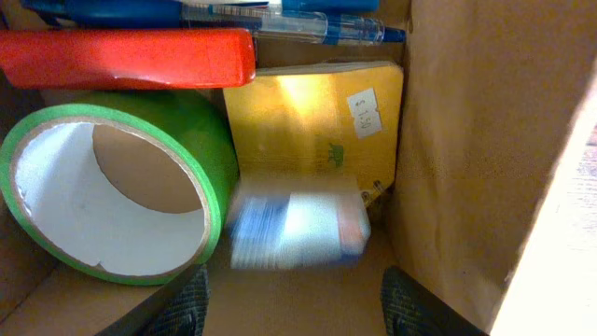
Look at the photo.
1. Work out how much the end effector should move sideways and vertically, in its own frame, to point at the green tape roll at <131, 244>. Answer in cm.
Go 8.8 centimetres to the left and 3.3 centimetres down.
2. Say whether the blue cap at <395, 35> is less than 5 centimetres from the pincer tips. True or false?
false
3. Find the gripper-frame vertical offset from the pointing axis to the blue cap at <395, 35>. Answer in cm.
The up/down move of the end effector in its own frame that lines it up with the blue cap at <395, 35> is 6.9 centimetres up.
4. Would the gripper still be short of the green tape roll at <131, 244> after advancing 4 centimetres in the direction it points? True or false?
true
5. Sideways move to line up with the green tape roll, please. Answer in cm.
About 8.8 centimetres to the left, I think.
